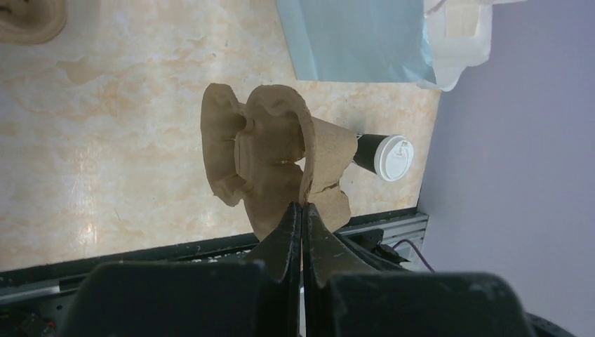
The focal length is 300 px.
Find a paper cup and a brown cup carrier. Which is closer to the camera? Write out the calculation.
Paper cup: pixel (385, 151), depth ≈ 54.6 cm
Brown cup carrier: pixel (263, 133), depth ≈ 18.8 cm
Depths: 18.8 < 54.6
Closer: brown cup carrier
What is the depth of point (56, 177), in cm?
36.5
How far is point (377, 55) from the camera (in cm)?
35.9
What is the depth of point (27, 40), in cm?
27.2
